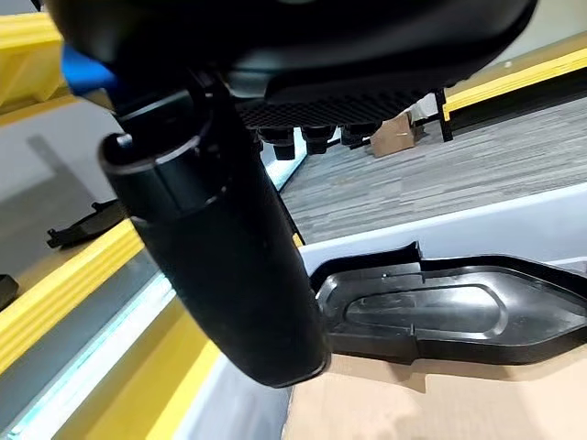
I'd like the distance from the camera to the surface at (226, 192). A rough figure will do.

Roughly 5 cm.

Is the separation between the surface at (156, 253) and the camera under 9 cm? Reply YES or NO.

YES

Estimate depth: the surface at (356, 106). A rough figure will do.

7 cm, roughly.

